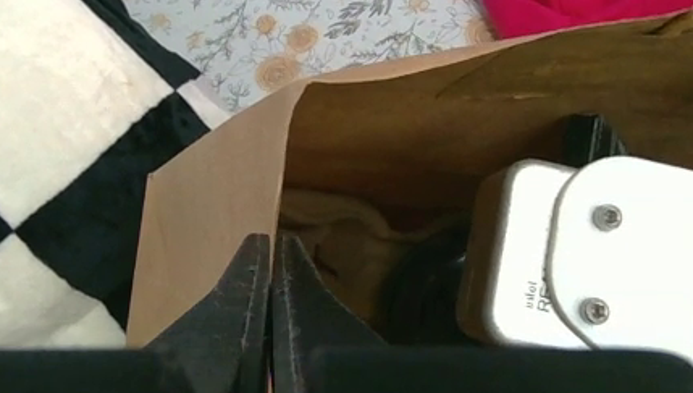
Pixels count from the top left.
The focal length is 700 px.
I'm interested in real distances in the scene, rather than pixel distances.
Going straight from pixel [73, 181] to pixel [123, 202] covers 35 mm.
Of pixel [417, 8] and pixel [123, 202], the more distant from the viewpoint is pixel [417, 8].
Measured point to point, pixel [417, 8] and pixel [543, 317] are 497 mm apart.
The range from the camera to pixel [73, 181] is 426 mm.
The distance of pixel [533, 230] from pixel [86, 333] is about 415 mm.
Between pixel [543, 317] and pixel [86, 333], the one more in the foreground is pixel [543, 317].
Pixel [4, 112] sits 413 mm from the camera.
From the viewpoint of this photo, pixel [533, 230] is 154 mm away.
